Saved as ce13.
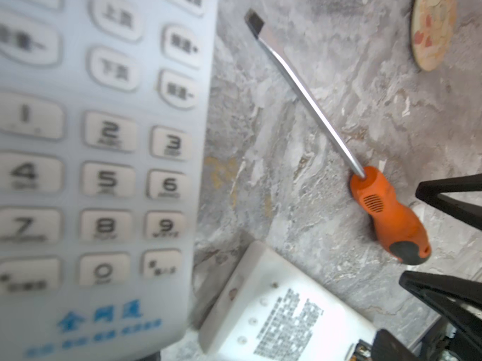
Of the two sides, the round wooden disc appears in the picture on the right.
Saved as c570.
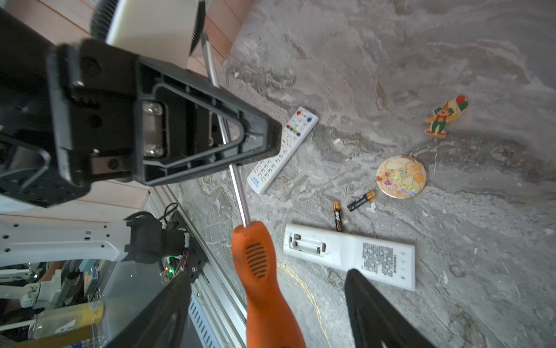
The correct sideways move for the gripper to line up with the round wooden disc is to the right.
